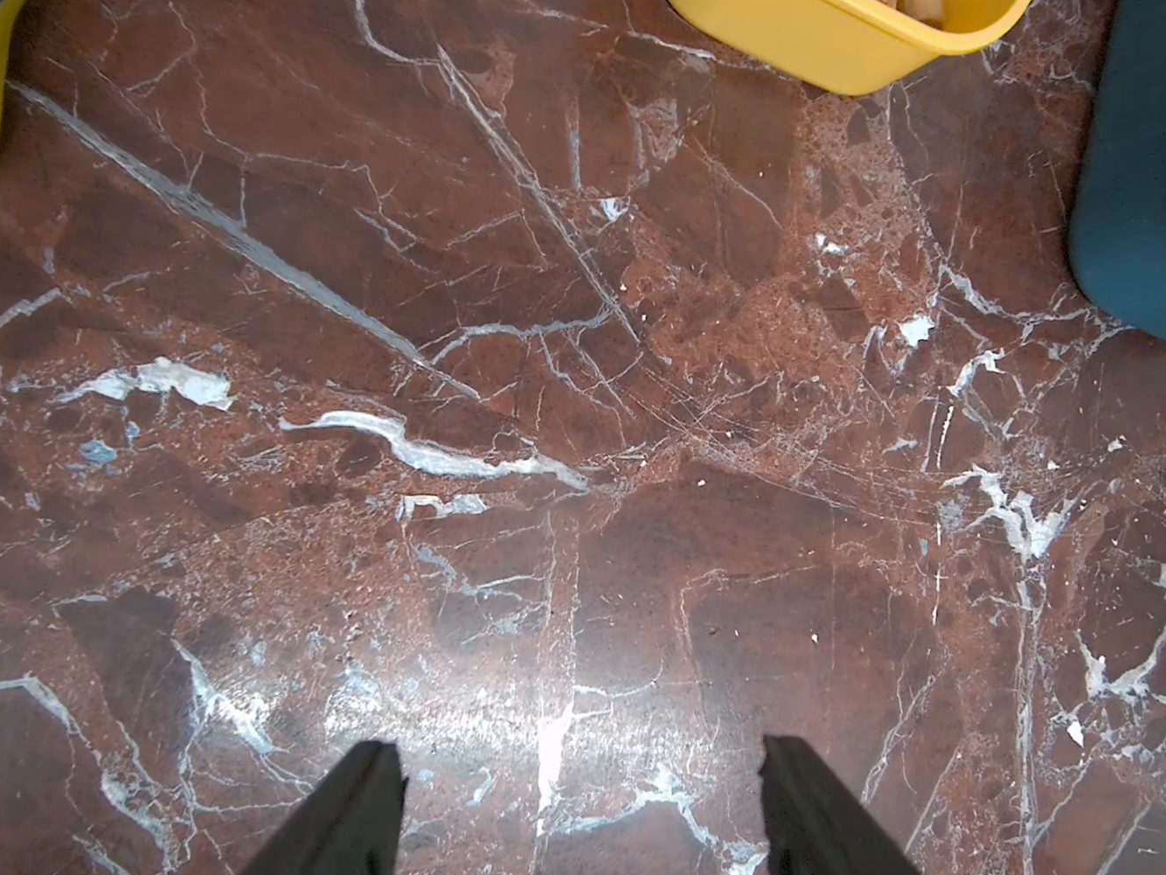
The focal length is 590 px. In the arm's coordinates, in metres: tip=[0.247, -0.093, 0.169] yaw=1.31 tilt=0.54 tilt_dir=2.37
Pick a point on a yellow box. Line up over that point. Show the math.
Yellow box: at (765, 0)
Going straight down, the gripper lands at: (471, 563)
Gap right in the image: about 0.109 m
Gap up in the image: about 0.209 m
Image right, in the arm's axes = (cos(yaw), sin(yaw)) = (cos(1.31), sin(1.31)) = (0.258, 0.966)
Image up, in the arm's axes = (-sin(yaw), cos(yaw)) = (-0.966, 0.258)
Move = gap right * image right + gap up * image up = 0.109 * (0.258, 0.966) + 0.209 * (-0.966, 0.258) = (-0.174, 0.159) m
Target = tip + move = (0.247, -0.093) + (-0.174, 0.159) = (0.073, 0.066) m
Length of the move = sqrt((-0.174)^2 + 0.159^2) = 0.236 m
Lined up already (within 0.02 m)? 0.236 >= 0.02, so no
